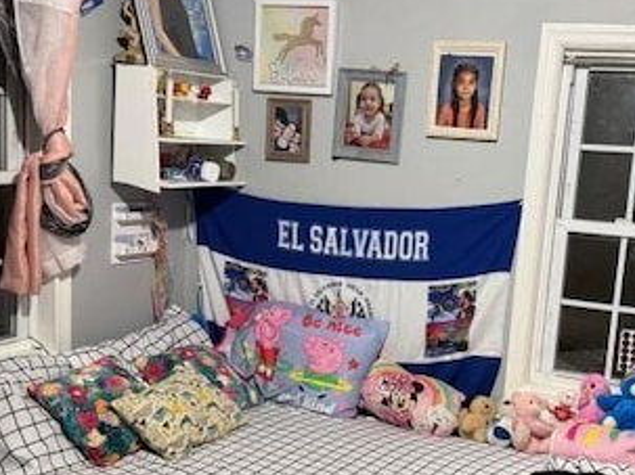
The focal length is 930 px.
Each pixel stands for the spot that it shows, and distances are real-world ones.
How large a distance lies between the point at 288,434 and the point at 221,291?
2.88 feet

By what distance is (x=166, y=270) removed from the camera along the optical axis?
3.77 metres

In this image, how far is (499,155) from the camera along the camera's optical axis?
332cm

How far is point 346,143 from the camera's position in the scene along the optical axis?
11.8ft

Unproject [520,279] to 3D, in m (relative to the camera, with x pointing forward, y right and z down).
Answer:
(3.28, 0.73, 0.15)

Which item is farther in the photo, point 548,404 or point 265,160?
point 265,160

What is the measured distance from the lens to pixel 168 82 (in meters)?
3.43

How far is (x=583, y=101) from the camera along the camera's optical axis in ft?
10.7

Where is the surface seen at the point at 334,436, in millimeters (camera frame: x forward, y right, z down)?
(3170, 59, 688)

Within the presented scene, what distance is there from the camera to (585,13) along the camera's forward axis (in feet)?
10.3

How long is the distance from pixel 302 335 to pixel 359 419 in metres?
0.39

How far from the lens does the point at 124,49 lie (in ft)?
11.2

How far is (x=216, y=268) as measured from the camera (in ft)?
12.7

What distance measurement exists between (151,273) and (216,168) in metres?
0.48

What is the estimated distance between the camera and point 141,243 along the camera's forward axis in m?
3.60

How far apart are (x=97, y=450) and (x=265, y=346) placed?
3.02ft

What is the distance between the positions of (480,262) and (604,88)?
29.4 inches

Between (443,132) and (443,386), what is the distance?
3.04ft

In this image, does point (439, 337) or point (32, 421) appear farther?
point (439, 337)

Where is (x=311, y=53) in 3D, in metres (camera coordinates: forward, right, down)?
(3.61, -0.02, -0.70)
